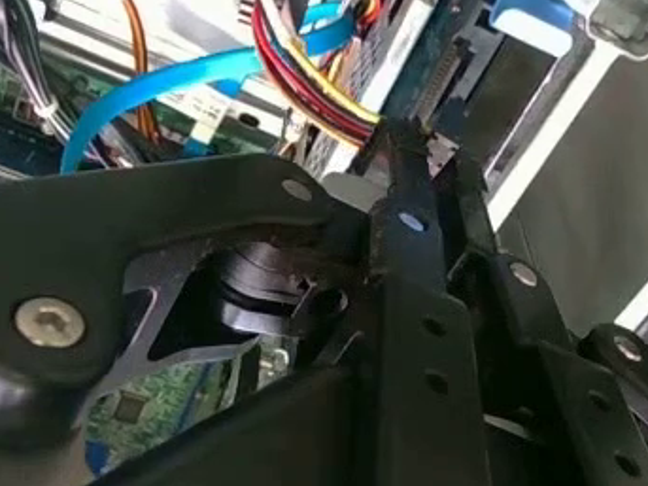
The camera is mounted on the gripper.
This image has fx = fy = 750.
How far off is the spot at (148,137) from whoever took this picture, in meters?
Approximately 0.275 m.
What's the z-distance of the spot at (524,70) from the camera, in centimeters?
Looks like 16.0 cm.
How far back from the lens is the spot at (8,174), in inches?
Estimated at 12.3 in.
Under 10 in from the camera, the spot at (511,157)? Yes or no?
Yes
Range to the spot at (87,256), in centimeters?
8.2 cm, roughly.
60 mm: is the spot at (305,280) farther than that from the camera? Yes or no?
Yes
